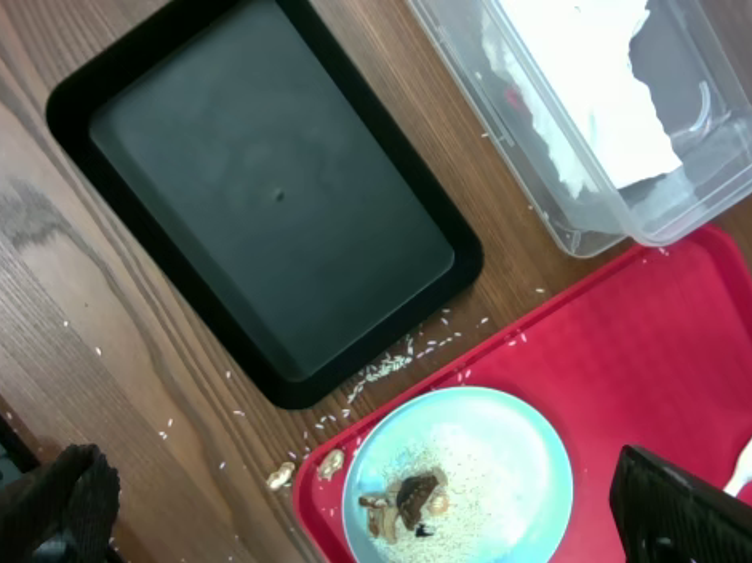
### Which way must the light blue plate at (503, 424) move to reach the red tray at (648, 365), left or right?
right

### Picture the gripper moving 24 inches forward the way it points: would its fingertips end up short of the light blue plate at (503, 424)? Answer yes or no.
No

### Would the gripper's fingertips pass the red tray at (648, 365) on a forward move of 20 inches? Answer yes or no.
Yes

